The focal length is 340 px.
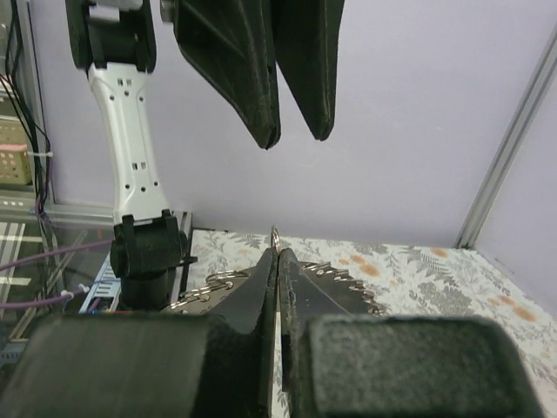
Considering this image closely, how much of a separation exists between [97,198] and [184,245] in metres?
0.385

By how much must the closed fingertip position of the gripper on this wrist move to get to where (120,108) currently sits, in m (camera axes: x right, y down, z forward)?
(-0.194, -0.145, 0.259)

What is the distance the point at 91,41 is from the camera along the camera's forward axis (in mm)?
384

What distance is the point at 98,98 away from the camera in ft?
1.339

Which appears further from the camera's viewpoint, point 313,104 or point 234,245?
point 234,245

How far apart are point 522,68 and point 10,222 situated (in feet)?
3.630

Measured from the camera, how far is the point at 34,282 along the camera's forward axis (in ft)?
1.668

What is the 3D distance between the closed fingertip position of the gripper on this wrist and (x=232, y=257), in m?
0.516

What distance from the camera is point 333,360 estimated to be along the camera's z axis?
3.2 cm

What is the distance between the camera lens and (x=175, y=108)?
671mm

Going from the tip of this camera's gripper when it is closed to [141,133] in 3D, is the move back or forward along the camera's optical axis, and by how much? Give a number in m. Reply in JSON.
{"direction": "forward", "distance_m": 0.275}

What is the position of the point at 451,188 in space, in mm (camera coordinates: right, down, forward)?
(426, -61, 851)

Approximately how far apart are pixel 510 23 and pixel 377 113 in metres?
0.316

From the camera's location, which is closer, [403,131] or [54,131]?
[54,131]

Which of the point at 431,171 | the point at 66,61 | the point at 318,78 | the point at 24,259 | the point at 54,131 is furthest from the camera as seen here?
the point at 431,171

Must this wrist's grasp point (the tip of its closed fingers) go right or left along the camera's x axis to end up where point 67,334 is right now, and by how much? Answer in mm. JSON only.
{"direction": "left", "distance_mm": 20}

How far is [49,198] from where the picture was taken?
0.693 metres

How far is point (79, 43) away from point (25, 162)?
478 millimetres

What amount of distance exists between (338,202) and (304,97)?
67.7 centimetres

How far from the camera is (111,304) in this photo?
0.494m

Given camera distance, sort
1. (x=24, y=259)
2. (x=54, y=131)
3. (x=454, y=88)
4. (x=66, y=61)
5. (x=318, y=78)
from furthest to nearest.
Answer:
(x=454, y=88), (x=54, y=131), (x=66, y=61), (x=24, y=259), (x=318, y=78)

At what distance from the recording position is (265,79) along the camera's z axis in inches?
5.27

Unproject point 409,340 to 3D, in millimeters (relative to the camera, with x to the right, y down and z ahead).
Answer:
(12, 12, 33)

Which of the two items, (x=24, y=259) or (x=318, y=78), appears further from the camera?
(x=24, y=259)

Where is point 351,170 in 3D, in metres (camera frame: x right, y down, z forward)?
(0.161, -0.099, 0.790)

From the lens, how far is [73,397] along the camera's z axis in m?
0.030

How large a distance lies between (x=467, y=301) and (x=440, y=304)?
0.218 feet
